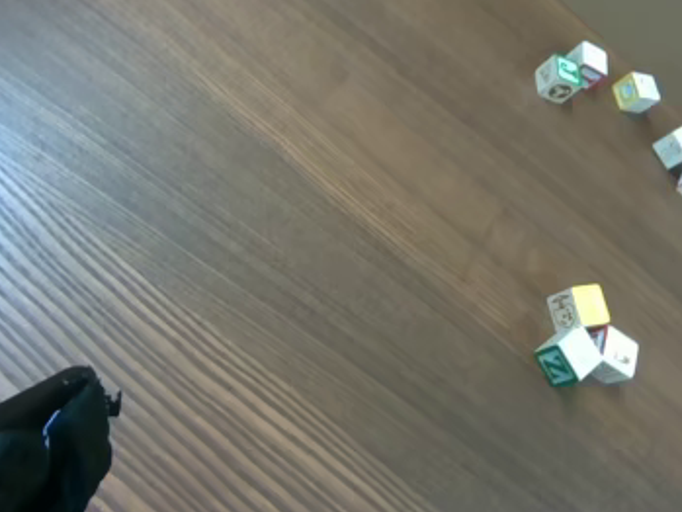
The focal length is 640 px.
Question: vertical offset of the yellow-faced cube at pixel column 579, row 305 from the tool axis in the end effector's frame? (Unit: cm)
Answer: Down 21.7 cm.

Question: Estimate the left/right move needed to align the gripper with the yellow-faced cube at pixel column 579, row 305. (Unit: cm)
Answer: Right 11.9 cm.

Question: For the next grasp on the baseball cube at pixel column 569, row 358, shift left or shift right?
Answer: Right.

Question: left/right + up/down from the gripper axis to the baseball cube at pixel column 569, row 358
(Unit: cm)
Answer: Right 10.7 cm and down 23.5 cm.

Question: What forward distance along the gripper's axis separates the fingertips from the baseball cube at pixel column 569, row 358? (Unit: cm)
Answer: Approx. 27.0 cm.

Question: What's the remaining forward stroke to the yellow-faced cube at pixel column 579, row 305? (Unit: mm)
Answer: Approx. 306 mm.

